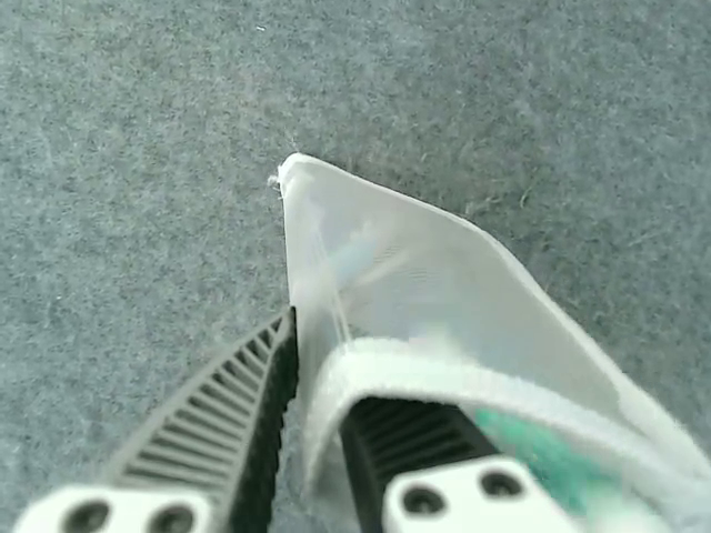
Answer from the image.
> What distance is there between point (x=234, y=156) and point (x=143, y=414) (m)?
0.15
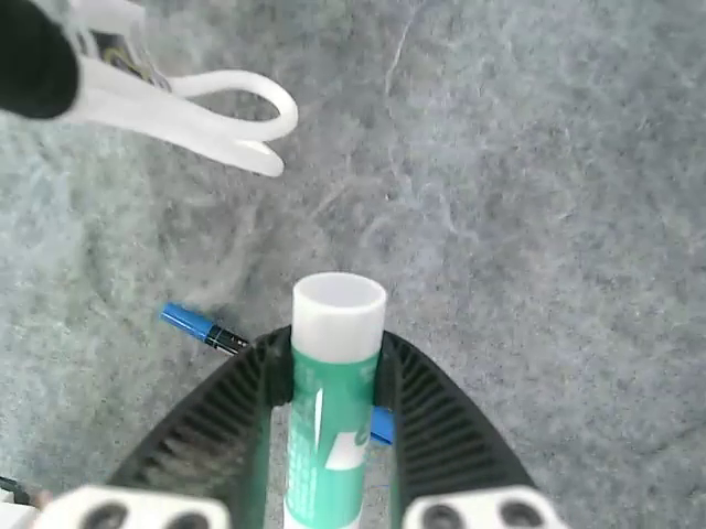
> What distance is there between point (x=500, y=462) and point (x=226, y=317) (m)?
0.18
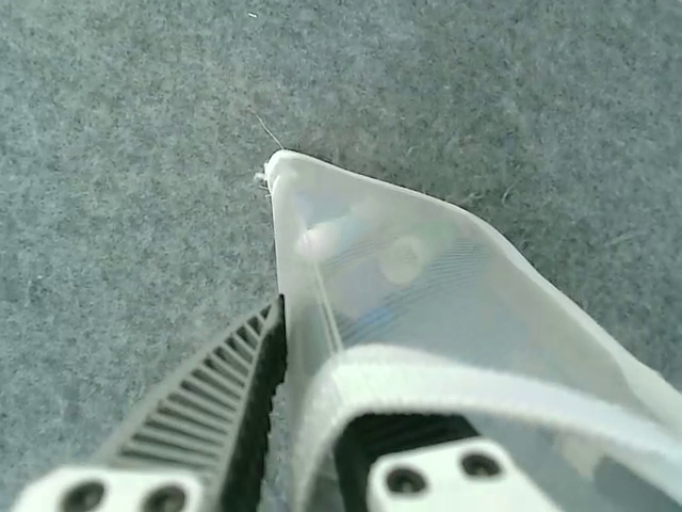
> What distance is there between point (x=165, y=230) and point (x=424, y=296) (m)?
0.15
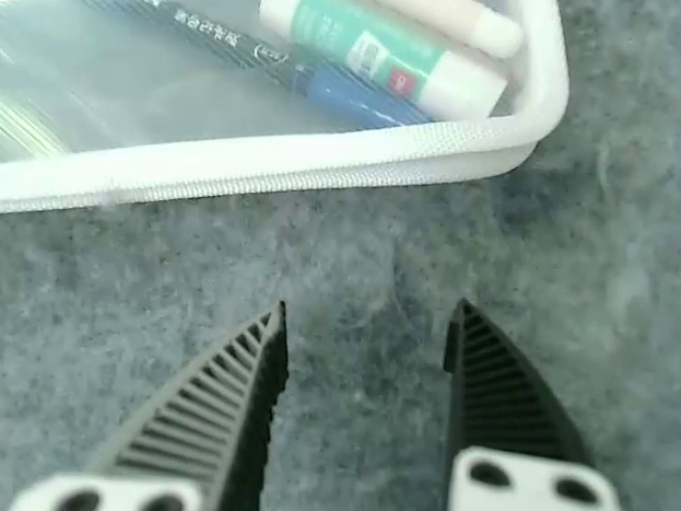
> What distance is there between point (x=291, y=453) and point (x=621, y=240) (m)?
0.12
